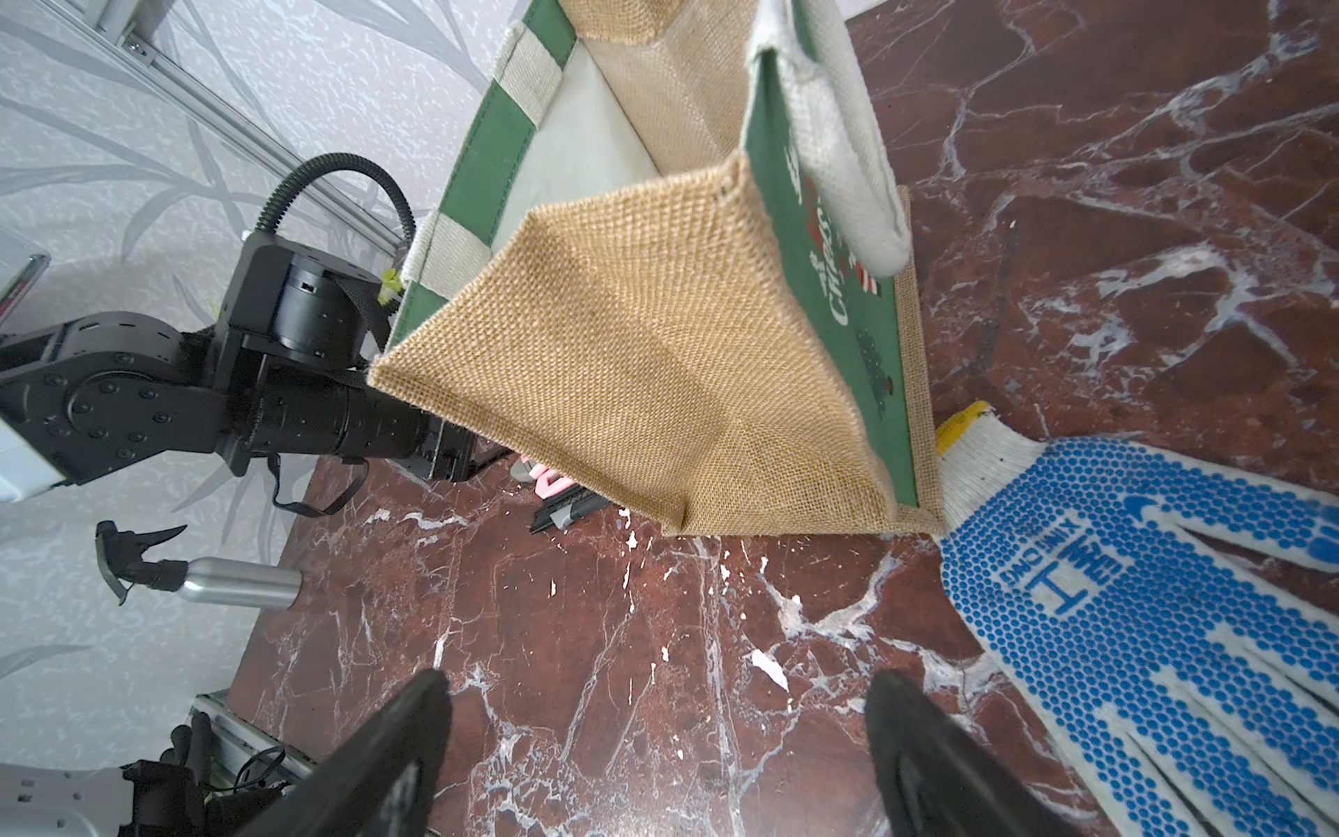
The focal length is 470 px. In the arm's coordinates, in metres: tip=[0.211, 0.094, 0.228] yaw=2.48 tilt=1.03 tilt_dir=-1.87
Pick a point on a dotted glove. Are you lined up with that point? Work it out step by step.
Dotted glove: at (1130, 623)
Spot straight below the gripper: (858, 683)
Offset right in the image ≈ 0.123 m
Offset up in the image ≈ 0.024 m
Image right, in the arm's axes = (cos(yaw), sin(yaw)) = (cos(2.48), sin(2.48)) = (-0.789, 0.614)
Image up, in the arm's axes = (-sin(yaw), cos(yaw)) = (-0.614, -0.789)
Move = offset right × image right + offset up × image up = 0.123 × (-0.789, 0.614) + 0.024 × (-0.614, -0.789) = (-0.112, 0.057) m
Goal = tip + move = (0.211, 0.094) + (-0.112, 0.057) = (0.099, 0.151) m
Length of the move = √((-0.112)² + 0.057²) = 0.126 m
Lined up (within 0.02 m)? 0.126 ≥ 0.02, so no
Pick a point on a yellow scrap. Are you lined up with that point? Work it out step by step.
Yellow scrap: at (959, 420)
Spot straight below the gripper: (858, 683)
Offset right in the image ≈ 0.082 m
Offset up in the image ≈ 0.130 m
Image right, in the arm's axes = (cos(yaw), sin(yaw)) = (cos(2.48), sin(2.48)) = (-0.789, 0.614)
Image up, in the arm's axes = (-sin(yaw), cos(yaw)) = (-0.614, -0.789)
Move = offset right × image right + offset up × image up = 0.082 × (-0.789, 0.614) + 0.130 × (-0.614, -0.789) = (-0.145, -0.052) m
Goal = tip + move = (0.211, 0.094) + (-0.145, -0.052) = (0.066, 0.042) m
Length of the move = √((-0.145)² + (-0.052)²) = 0.154 m
Lined up (within 0.02 m)? 0.154 ≥ 0.02, so no
